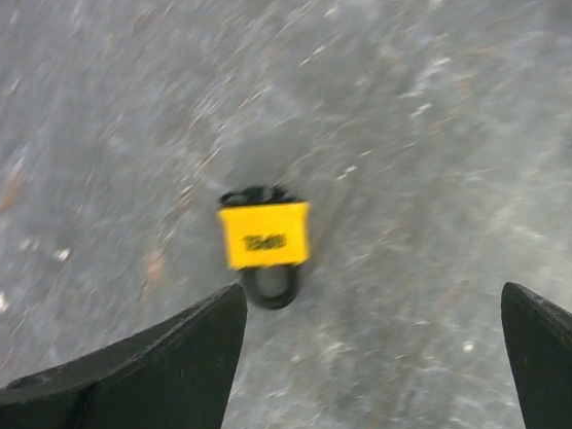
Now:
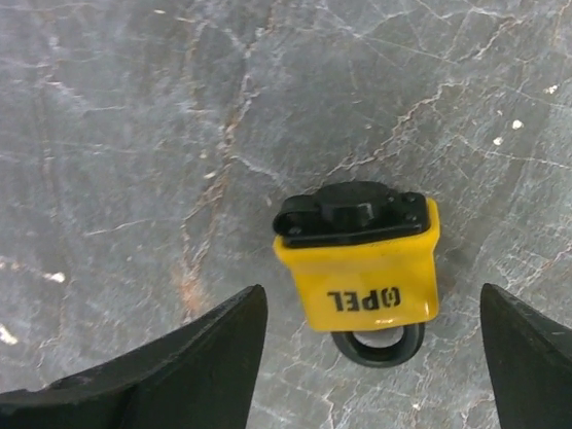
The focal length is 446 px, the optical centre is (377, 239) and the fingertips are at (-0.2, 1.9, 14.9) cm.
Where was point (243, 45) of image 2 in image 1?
[218, 125]
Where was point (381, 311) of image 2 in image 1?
[273, 250]
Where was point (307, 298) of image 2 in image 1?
[230, 241]
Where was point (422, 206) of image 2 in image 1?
[302, 200]
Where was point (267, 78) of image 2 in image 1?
[228, 140]
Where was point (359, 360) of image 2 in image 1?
[258, 304]
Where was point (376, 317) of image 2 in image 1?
[270, 255]
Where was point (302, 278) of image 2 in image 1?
[229, 227]
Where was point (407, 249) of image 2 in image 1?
[291, 210]
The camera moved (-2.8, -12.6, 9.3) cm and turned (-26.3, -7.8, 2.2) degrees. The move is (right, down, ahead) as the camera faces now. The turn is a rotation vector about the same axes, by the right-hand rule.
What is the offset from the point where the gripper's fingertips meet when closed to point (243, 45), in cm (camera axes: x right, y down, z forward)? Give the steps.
In image 1: (218, 125)
Lens distortion: small
With the camera's turn undone = (218, 125) rotated by (26.3, 7.8, -2.2) degrees = (243, -124)
Parallax in y = -124 - 45 = -169 px
Pixels from centre = -124 - 239 = -363 px
Depth = (focal length * move down - pixels from centre * move ahead) / parallax = (446 * (-12.6) - (-363) * 9.3) / (-169) = (-5619.6 - (-3375.9)) / (-169) = -2243.7 / (-169) = 13.3 cm
Right of the camera = (x - centre x) * depth / focal length = (243 - 377) * 13.3 / 446 = -4.0 cm
Down from the camera = (y - centre y) * depth / focal length = (45 - 239) * 13.3 / 446 = -5.8 cm
From the fingertips = (right, down, depth) - fingertips = (-4.0, -5.8, 13.3) - (-0.2, 1.9, 14.9) = (-3.8, -7.7, -1.6) cm
Between the fingers? no
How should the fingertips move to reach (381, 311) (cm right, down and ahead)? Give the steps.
In image 1: (273, 250)
Lens distortion: small
With the camera's turn undone = (273, 250) rotated by (26.3, 7.8, -2.2) degrees = (326, 38)
Parallax in y = 38 - 311 = -273 px
Pixels from centre = 38 - 239 = -201 px
Depth = (focal length * move down - pixels from centre * move ahead) / parallax = (446 * (-12.6) - (-201) * 9.3) / (-273) = (-5619.6 - (-1869.3)) / (-273) = -3750.3 / (-273) = 13.7 cm
Right of the camera = (x - centre x) * depth / focal length = (381 - 377) * 13.7 / 446 = 0.1 cm
Down from the camera = (y - centre y) * depth / focal length = (311 - 239) * 13.7 / 446 = 2.2 cm
From the fingertips = (right, down, depth) - fingertips = (0.1, 2.2, 13.7) - (-0.2, 1.9, 14.9) = (0.3, 0.3, -1.2) cm
Between the fingers? yes
